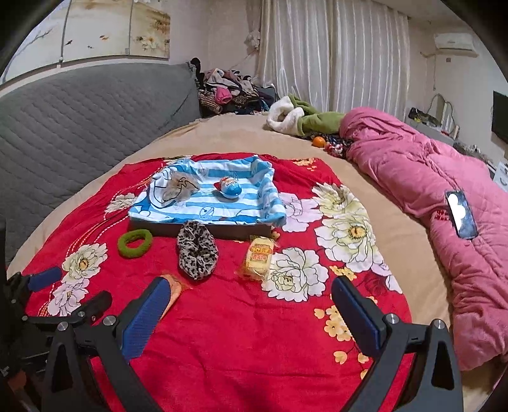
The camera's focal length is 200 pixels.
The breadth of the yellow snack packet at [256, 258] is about four centimetres.
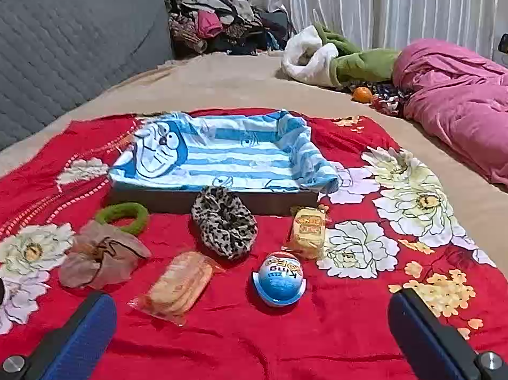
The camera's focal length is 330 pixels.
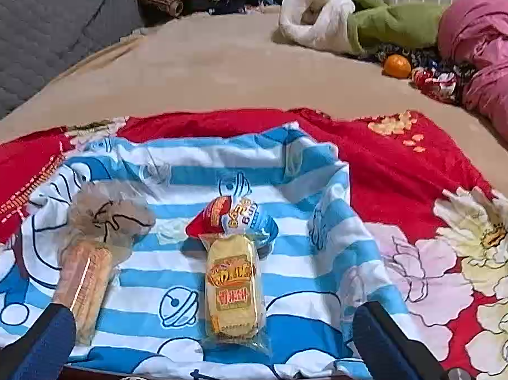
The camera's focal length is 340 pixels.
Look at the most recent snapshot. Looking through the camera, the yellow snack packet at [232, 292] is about twenty-four centimetres away.
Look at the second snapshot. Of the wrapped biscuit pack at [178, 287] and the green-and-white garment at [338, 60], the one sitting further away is the green-and-white garment.
